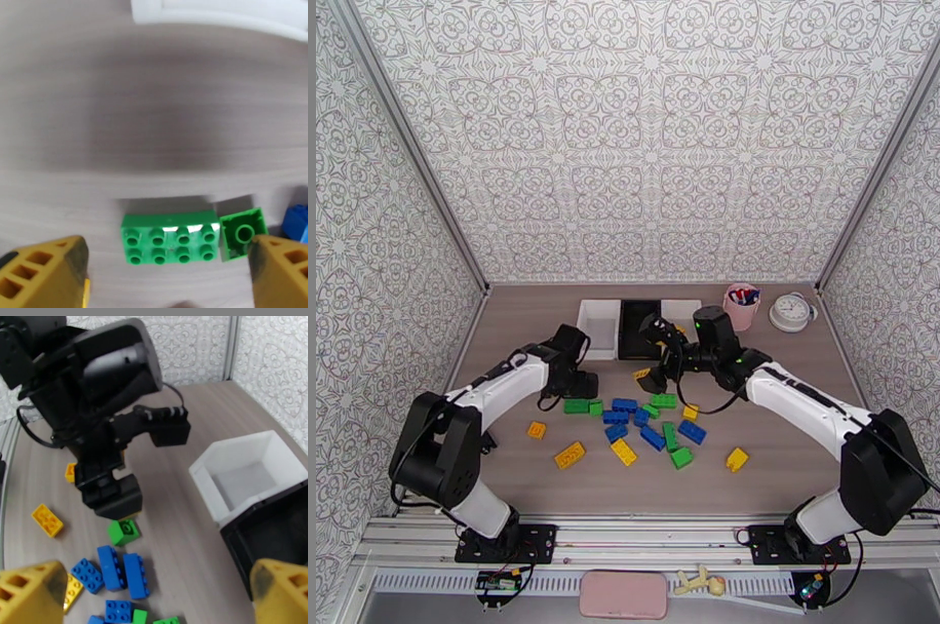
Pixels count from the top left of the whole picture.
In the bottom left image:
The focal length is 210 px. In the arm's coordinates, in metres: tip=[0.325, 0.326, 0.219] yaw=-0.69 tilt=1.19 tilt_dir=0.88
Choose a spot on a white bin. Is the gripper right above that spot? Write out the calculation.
White bin: at (244, 478)
Spot straight below the gripper: (164, 606)
Gap right in the image ≈ 0.158 m
Gap up in the image ≈ 0.221 m
Image right, in the arm's axes = (cos(yaw), sin(yaw)) = (cos(-0.69), sin(-0.69)) = (0.771, -0.637)
Image up, in the arm's axes = (-sin(yaw), cos(yaw)) = (0.637, 0.771)
Move = gap right × image right + gap up × image up = 0.158 × (0.771, -0.637) + 0.221 × (0.637, 0.771) = (0.263, 0.070) m
Target = tip + move = (0.325, 0.326) + (0.263, 0.070) = (0.588, 0.396) m
Length of the move = √(0.263² + 0.070²) = 0.272 m
Lined up (within 0.02 m)? 0.272 ≥ 0.02, so no
